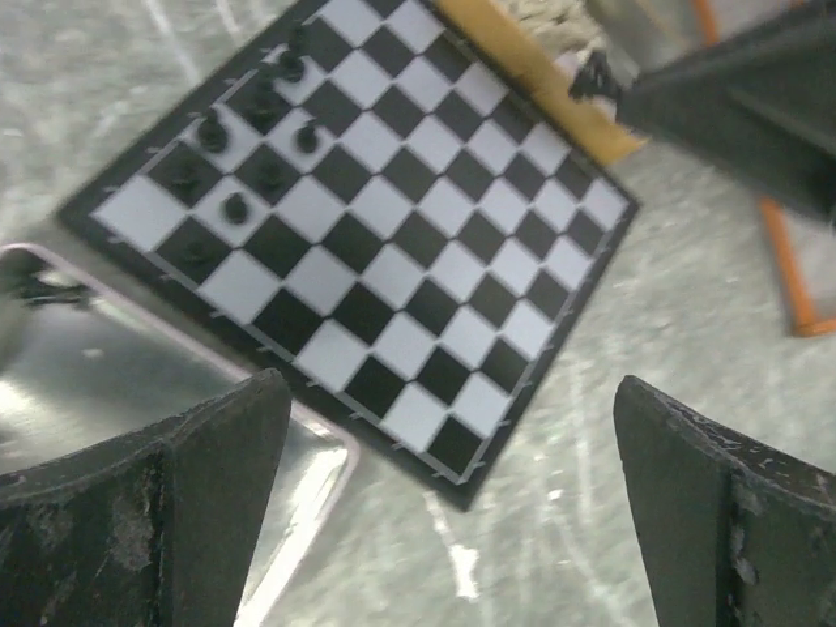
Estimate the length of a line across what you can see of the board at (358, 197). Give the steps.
Actual span ≈ 28.2 cm
Opposite edges: (204, 83), (560, 347)
Span in pixels = √((560 - 204)² + (347 - 83)²) = 443 px
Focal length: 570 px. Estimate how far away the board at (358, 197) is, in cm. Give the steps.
Depth = focal length × actual span / span in pixels = 570 × 28.2 / 443 = 36.3 cm
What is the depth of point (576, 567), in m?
0.395
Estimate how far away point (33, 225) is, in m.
0.296
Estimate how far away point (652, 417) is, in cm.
11.7
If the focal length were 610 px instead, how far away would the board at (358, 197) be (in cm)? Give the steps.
Depth = focal length × actual span / span in pixels = 610 × 28.2 / 443 = 38.8 cm
